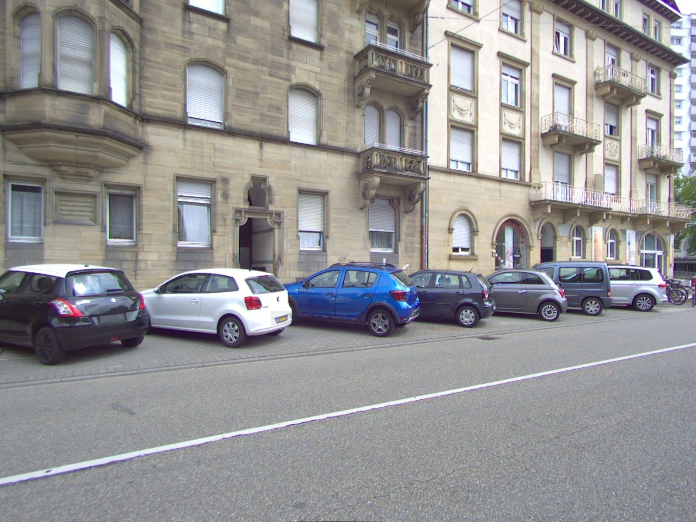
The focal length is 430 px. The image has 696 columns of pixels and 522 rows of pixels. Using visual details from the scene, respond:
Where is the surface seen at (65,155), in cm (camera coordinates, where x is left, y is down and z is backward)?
(752, -269, -1125)

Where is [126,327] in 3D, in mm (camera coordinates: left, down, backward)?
(3826, 1105, -7314)

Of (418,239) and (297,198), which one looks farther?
(418,239)

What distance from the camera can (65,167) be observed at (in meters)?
11.5

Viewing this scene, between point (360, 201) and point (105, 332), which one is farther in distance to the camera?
point (360, 201)

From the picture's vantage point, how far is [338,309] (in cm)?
1032

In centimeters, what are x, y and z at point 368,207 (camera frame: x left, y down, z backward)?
(-82, -208, -1733)

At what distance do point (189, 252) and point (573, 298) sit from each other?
510 inches

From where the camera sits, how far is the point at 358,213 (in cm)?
1682

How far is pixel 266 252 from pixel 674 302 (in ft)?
56.2

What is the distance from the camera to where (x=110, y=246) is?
12.3m

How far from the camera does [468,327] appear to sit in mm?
11095

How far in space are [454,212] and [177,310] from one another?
14154 mm

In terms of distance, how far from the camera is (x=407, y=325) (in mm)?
11133

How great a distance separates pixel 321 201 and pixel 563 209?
1491 cm

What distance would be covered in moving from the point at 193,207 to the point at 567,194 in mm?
20512

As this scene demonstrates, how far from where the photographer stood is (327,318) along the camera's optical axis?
1169 centimetres

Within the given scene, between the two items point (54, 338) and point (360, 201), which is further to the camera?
point (360, 201)

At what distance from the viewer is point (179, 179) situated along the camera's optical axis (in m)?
13.5

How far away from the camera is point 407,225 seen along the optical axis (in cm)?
1819

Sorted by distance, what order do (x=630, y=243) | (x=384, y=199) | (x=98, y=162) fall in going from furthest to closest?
1. (x=630, y=243)
2. (x=384, y=199)
3. (x=98, y=162)

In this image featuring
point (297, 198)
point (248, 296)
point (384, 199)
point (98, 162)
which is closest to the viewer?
point (248, 296)

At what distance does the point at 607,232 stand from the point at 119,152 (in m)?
27.4
